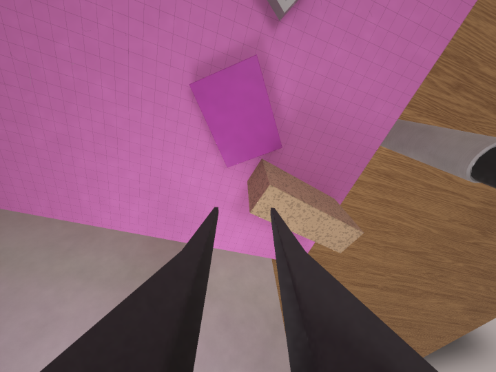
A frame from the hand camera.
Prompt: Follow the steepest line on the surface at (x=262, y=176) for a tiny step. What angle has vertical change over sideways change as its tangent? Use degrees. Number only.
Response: 90

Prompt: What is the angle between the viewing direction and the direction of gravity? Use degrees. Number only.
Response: 29

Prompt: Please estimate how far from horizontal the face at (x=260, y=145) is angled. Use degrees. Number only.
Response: 0

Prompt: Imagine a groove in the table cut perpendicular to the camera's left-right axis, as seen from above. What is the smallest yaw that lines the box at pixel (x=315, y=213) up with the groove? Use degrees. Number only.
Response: 56

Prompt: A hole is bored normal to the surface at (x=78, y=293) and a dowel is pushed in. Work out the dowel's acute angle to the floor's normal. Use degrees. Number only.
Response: 90

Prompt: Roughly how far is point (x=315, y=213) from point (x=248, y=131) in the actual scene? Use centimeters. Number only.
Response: 17

